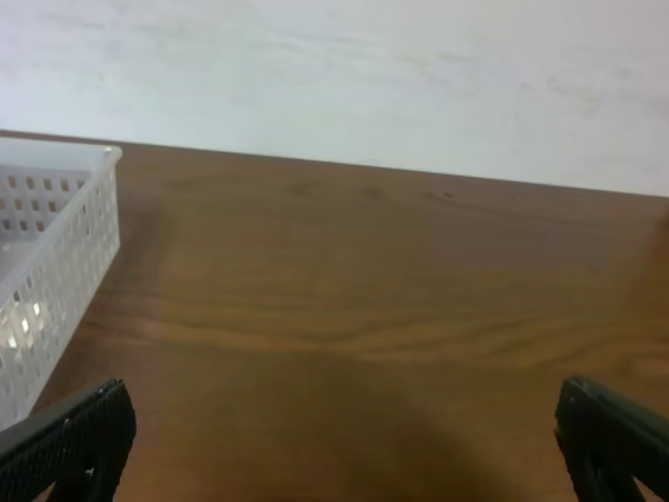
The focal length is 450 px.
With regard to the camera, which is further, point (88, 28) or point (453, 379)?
point (88, 28)

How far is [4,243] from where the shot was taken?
0.384 metres

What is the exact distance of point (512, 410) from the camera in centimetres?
30.8

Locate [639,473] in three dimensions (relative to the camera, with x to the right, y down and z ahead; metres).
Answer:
(0.048, 0.035, 0.070)

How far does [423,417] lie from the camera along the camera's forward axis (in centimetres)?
29.5

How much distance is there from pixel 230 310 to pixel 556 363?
0.258 m

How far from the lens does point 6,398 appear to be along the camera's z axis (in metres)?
0.236

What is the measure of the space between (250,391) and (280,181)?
31.2cm

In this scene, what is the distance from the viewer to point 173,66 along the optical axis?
0.545 meters

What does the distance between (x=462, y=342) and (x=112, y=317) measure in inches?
10.55

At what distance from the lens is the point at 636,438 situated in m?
0.071

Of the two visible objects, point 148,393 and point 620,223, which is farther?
point 620,223

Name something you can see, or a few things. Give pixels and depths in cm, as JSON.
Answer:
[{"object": "white basket", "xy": [14, 272], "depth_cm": 23.0}]

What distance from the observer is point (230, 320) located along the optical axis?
348 millimetres

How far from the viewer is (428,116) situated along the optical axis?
0.589 metres

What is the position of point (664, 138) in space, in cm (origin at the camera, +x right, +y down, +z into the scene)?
(45.3, -15.4, 61.4)

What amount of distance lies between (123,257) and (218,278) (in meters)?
0.087

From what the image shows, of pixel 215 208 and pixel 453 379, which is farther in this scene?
pixel 215 208
